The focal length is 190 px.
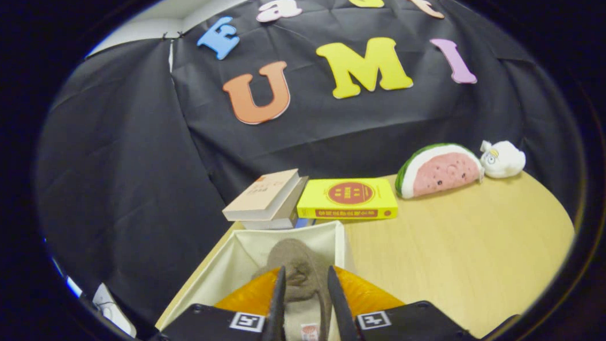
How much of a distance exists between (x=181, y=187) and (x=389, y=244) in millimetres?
949

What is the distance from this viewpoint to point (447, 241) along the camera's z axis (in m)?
0.284

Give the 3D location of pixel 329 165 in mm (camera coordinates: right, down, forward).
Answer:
(122, -28, 845)

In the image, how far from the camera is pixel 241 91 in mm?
804

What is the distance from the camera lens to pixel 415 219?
402 mm

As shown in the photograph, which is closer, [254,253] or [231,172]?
[254,253]

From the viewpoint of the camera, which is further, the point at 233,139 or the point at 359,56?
the point at 233,139

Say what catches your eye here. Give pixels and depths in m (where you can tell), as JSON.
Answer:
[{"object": "open cream fabric storage box", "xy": [237, 252], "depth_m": 0.299}, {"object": "fuzzy brown slipper", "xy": [300, 298]}]

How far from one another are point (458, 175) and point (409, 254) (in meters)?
0.335

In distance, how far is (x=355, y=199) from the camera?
49.4 cm

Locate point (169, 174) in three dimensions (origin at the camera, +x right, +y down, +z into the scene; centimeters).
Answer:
(-67.7, 0.5, 76.1)

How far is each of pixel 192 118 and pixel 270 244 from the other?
926 millimetres

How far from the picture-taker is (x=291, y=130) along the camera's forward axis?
2.714ft

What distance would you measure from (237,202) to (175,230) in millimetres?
501

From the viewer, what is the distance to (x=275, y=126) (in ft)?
2.744

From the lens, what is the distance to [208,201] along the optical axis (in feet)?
3.060

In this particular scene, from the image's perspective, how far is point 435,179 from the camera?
44.1cm

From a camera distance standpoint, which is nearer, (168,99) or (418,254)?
(418,254)
